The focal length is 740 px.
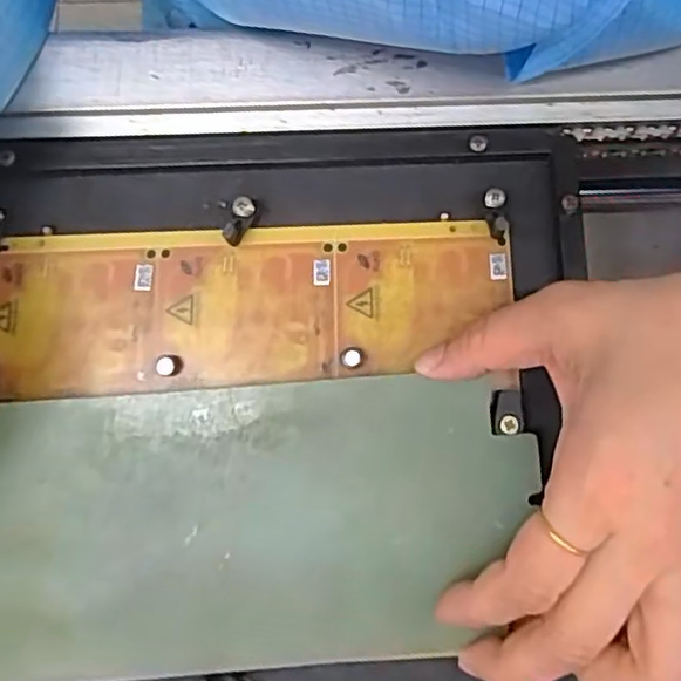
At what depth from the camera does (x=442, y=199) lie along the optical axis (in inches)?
11.77

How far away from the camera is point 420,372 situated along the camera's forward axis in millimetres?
278

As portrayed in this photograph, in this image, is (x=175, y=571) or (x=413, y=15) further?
(x=175, y=571)

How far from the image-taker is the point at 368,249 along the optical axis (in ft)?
0.989

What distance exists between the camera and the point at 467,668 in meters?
0.274

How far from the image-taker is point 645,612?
0.766 feet

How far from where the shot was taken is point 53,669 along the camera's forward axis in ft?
0.950

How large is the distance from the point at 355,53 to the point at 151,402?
0.160 meters

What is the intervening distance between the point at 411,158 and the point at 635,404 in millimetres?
136

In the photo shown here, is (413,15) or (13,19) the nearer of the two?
(413,15)

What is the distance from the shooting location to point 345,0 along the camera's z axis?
0.751ft

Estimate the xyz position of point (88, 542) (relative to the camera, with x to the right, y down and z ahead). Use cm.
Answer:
(-8.7, 6.7, 29.0)

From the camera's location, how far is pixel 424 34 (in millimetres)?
235

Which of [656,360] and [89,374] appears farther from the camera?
[89,374]

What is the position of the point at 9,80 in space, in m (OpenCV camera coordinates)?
(-0.134, -0.108, 0.301)

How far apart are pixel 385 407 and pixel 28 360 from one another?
0.141 metres

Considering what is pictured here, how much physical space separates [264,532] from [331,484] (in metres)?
0.028

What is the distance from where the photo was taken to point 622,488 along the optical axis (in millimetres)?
220

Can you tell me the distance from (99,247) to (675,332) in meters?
0.222

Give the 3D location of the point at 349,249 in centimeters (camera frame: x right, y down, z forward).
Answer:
(0.5, -3.9, 30.2)

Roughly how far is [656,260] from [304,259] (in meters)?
0.219
